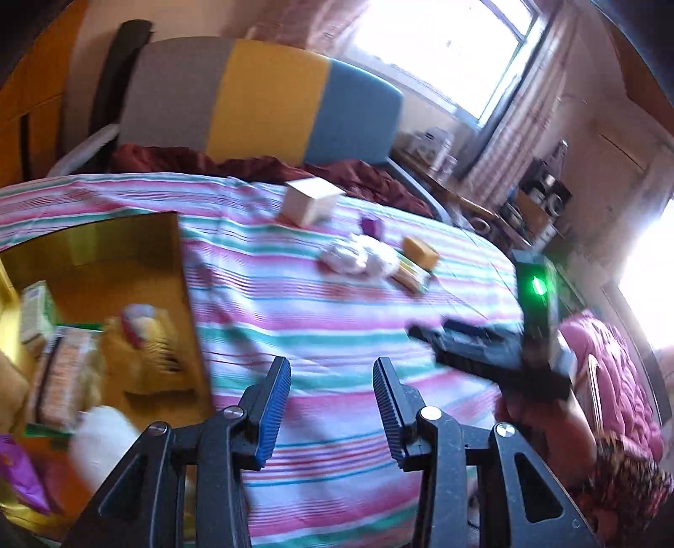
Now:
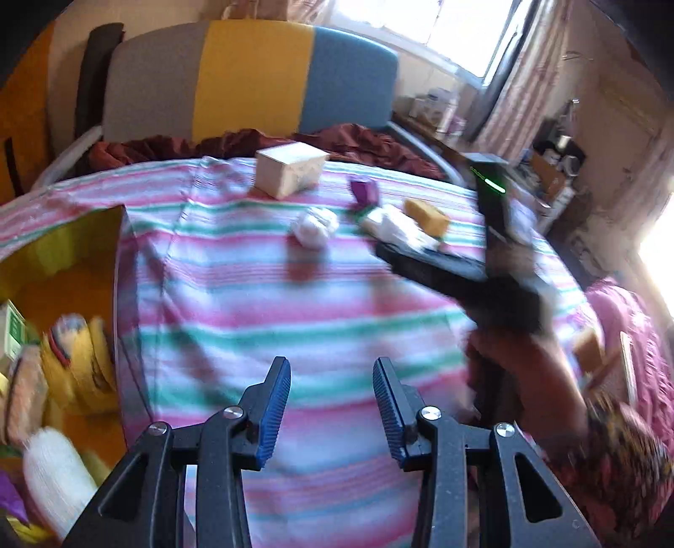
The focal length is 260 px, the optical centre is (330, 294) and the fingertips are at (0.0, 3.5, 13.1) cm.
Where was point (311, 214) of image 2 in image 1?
[344, 247]
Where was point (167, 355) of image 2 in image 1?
[223, 349]
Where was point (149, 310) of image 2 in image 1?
[201, 309]
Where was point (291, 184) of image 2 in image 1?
[313, 215]
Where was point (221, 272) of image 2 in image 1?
[262, 284]
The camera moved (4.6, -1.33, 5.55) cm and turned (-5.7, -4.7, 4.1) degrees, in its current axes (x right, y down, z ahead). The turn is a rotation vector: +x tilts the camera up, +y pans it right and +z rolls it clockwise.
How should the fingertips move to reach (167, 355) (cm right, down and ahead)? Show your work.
Same point in image 1: (223, 349)
Lens distortion: too large to triangulate
Depth by eye ≈ 15.6 cm
Right of the camera ≈ -11.8 cm
Down from the camera ≈ 4.4 cm
From the fingertips = (right, down, depth) − fingertips = (-11.8, 4.4, 15.6) − (0.0, 3.5, 13.1) = (-11.8, 0.9, 2.5) cm
If I closed now, would that point be between the fingertips? no
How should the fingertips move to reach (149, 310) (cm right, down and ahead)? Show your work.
Same point in image 1: (201, 309)
Lens distortion: too large to triangulate
Depth by eye ≈ 17.4 cm
Right of the camera ≈ -14.8 cm
Down from the camera ≈ 1.3 cm
From the fingertips = (right, down, depth) − fingertips = (-14.8, 1.3, 17.4) − (0.0, 3.5, 13.1) = (-14.8, -2.2, 4.3) cm
If I closed now, would that point be between the fingertips? no
